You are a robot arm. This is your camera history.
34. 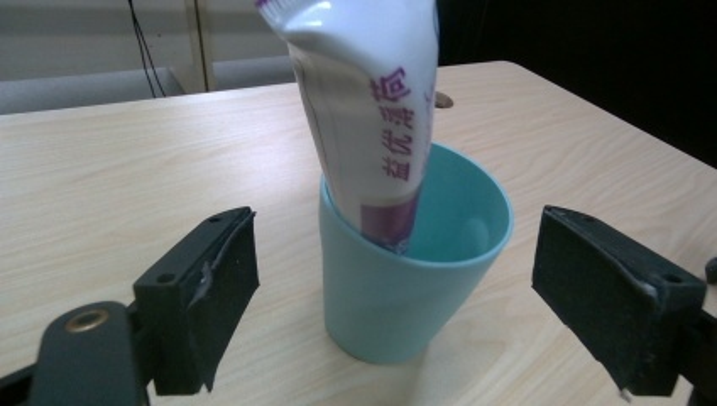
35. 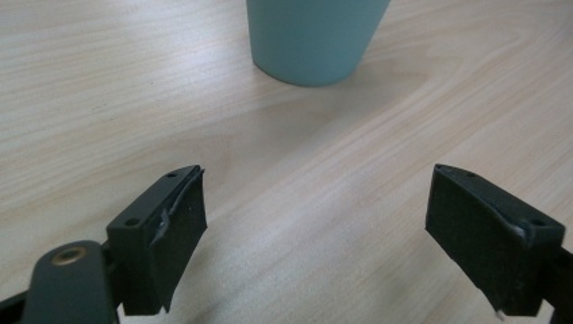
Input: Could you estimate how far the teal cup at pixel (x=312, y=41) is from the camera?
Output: 144 mm
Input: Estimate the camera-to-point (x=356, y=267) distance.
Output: 115 mm
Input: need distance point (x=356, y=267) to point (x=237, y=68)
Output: 127 mm
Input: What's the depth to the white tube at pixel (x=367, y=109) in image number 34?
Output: 80 mm
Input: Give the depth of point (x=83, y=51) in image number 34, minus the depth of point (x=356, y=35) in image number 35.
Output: 947 mm
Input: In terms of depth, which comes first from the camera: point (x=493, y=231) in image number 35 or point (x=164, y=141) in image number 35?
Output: point (x=493, y=231) in image number 35
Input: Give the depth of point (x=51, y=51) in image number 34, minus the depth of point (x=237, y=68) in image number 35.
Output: 881 mm
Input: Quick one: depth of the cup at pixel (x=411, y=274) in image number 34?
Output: 137 mm
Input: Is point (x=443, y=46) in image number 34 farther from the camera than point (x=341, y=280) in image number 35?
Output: yes
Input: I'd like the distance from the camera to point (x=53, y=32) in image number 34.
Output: 1029 mm
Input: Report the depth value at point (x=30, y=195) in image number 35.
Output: 117 mm
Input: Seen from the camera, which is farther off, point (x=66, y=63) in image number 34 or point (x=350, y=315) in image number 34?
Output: point (x=66, y=63) in image number 34
